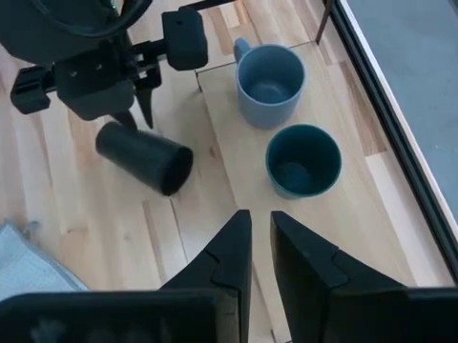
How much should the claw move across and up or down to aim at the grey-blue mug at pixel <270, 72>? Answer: 3.5 centimetres to the right / 3.0 centimetres up.
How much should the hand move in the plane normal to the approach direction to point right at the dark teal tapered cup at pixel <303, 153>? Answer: 7.6 centimetres to the right / 6.9 centimetres down.
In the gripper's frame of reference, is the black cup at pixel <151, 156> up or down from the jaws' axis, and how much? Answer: 6.9 centimetres down.
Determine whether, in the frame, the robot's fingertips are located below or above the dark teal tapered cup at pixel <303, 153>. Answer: Below.
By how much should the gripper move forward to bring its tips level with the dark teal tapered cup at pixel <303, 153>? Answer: Approx. 29.9 centimetres.
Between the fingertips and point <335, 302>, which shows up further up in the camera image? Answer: The fingertips.
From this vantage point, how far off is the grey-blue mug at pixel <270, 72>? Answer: Approx. 44.5 centimetres.
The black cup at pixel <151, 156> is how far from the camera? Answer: Approx. 40.0 centimetres.
